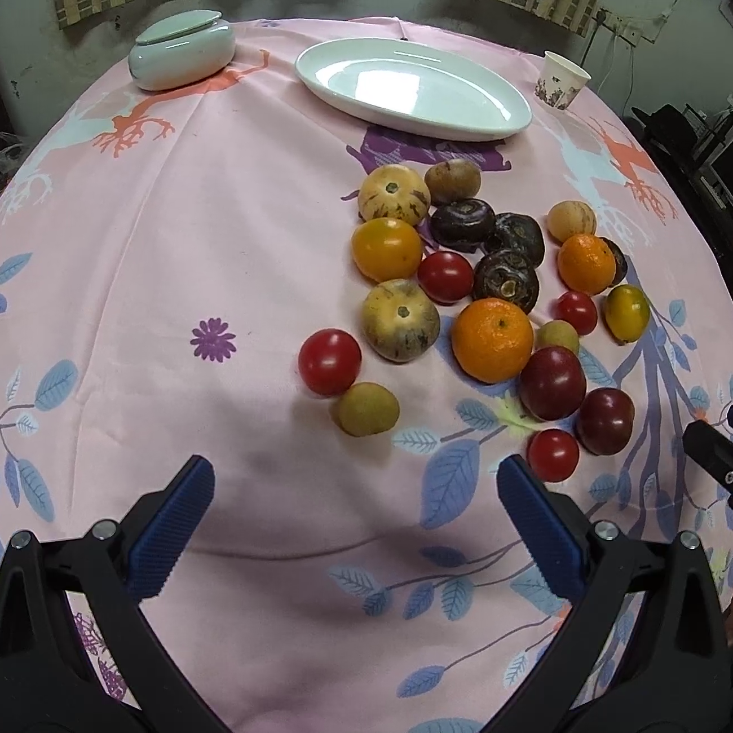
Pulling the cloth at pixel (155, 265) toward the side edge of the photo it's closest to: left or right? left
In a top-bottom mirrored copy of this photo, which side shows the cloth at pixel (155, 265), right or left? left
